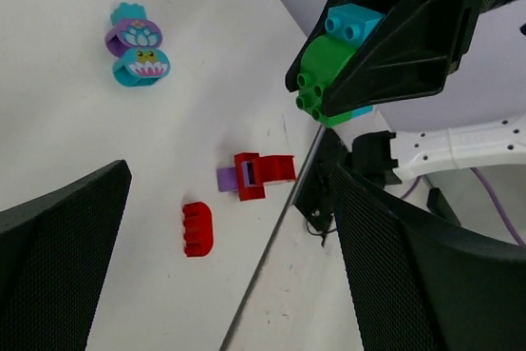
Lateral shift needed to align the end effector with the green lego near <327, 55>?
A) left: 2.1 in B) right: 2.1 in

B) right: 2.1 in

For the next grasp on the red lego near <198, 236>, shift left or shift right?
A) right B) left

B) left

If the hand keeps moving straight where it points, how far until the fingertips are level with the green lego near <327, 55>?
A) 14.8 in B) 3.5 in C) 7.2 in

B) 3.5 in

